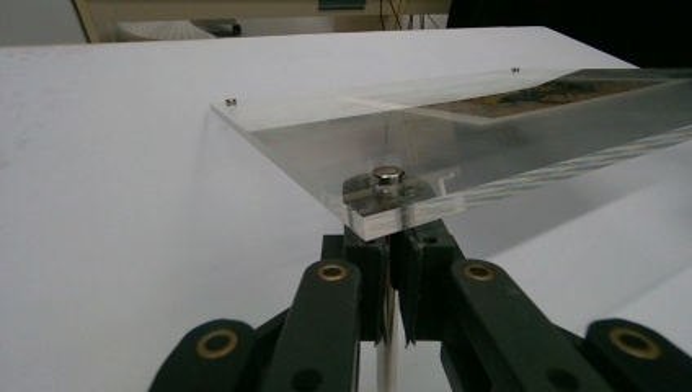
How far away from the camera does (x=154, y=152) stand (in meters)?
0.23

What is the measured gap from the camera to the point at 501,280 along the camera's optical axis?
0.227 feet

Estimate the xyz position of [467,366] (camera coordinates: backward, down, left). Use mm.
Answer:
(-66, 32, -23)

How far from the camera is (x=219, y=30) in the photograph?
74.71 inches

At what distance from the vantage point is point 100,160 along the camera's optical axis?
0.22 m

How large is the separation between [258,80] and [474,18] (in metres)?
1.23

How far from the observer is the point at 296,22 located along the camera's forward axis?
1920 millimetres

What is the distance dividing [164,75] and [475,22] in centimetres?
127.2

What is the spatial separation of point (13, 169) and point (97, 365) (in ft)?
0.48

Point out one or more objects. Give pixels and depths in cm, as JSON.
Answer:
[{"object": "thin standoff pin", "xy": [382, 360], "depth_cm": 9.4}]

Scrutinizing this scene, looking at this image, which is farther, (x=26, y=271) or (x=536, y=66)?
(x=536, y=66)

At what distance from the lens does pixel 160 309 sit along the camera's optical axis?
15.4 centimetres

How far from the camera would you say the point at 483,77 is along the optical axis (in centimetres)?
38.3

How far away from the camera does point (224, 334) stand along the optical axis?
59 mm

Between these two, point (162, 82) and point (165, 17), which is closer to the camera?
point (162, 82)

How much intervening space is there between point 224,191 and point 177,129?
3.04 inches

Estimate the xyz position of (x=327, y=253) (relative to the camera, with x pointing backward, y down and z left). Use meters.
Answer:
(-0.088, 0.014, 0.005)

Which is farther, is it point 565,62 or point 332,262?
point 565,62
